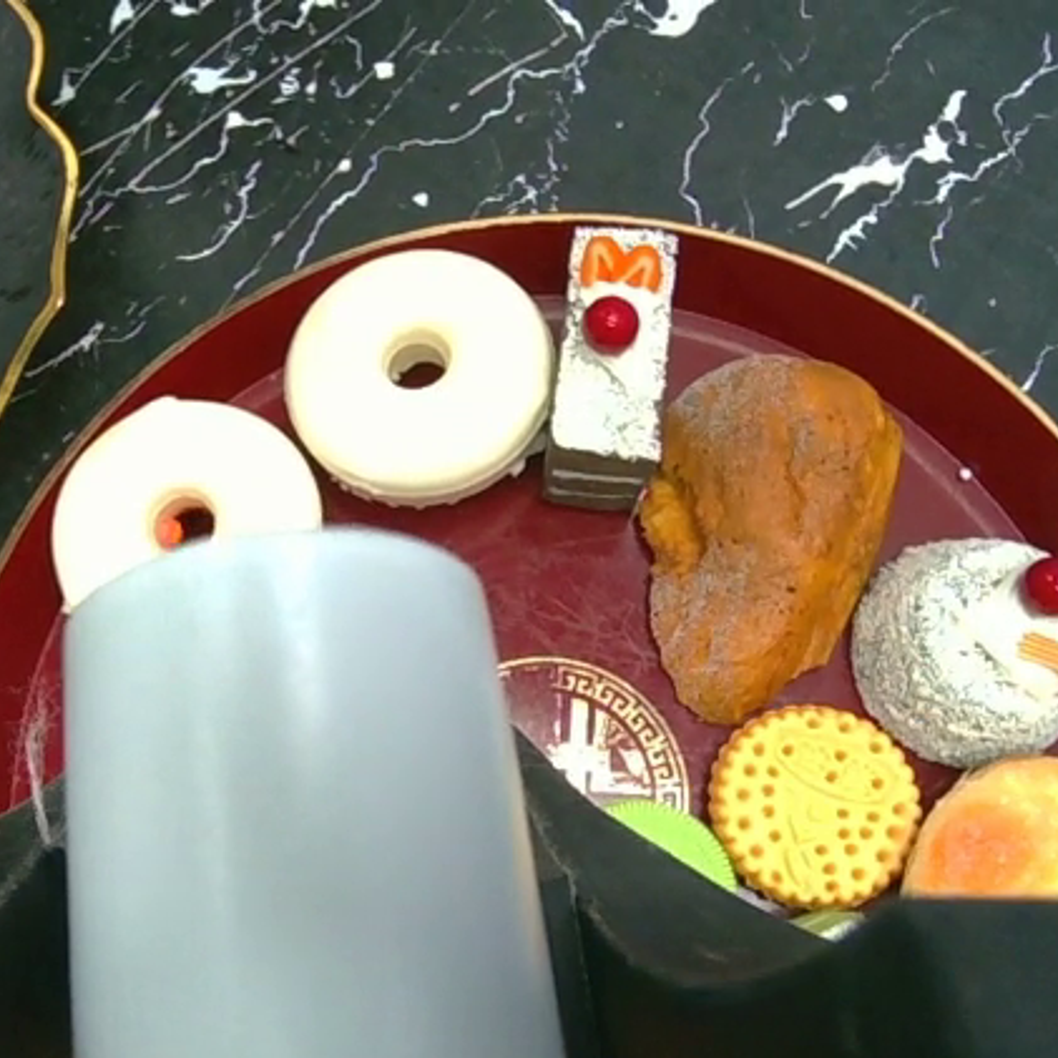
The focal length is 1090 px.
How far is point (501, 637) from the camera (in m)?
0.286
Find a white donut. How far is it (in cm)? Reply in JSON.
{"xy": [420, 446], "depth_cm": 27.1}
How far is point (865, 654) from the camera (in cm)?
26.5
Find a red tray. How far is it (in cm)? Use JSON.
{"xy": [996, 478], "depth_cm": 27.5}
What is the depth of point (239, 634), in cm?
9.1
